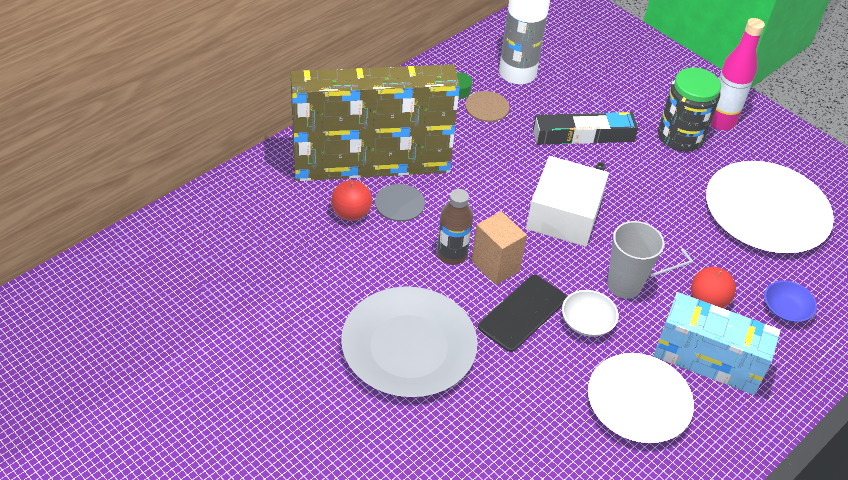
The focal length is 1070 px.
| front-most of the coaster @ (399, 202), the box @ (717, 343) | box |
| depth at the bottle @ (455, 229) (meters) | 1.73 |
| the spot at pixel (637, 437) distance from lens (meters) | 1.58 |
| estimated depth of the spot at pixel (239, 19) (meters) | 1.74 |
| measured depth of the spot at pixel (79, 304) (meters) | 1.69 |
